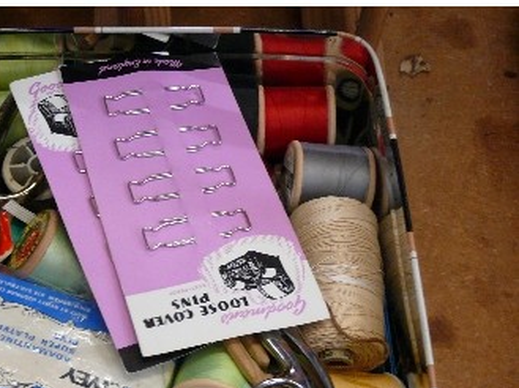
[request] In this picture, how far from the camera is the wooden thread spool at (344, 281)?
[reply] 55.3 centimeters
